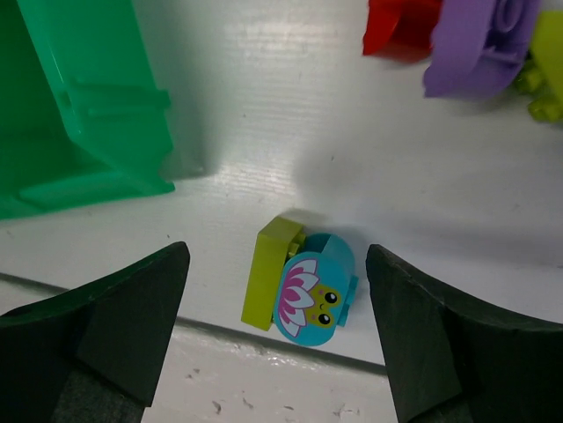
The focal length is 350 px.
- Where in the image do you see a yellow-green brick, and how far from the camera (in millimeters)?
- (x=277, y=273), 201 millimeters
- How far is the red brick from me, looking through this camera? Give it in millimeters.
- 144 millimeters
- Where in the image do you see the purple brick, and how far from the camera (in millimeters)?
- (x=479, y=40), 119 millimeters
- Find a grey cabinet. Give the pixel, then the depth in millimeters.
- I don't see any grey cabinet in this image.
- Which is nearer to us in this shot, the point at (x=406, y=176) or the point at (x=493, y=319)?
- The point at (x=493, y=319)
